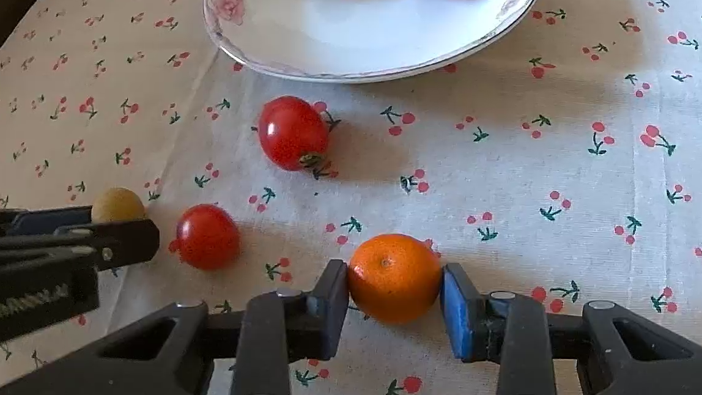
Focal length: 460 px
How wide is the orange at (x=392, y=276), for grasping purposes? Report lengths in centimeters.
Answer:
2.9 centimeters
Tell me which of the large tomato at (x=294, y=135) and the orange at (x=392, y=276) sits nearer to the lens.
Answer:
the orange
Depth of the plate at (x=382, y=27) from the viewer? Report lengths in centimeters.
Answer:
23.6 centimeters
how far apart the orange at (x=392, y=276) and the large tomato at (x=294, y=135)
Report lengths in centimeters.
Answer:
8.1 centimeters
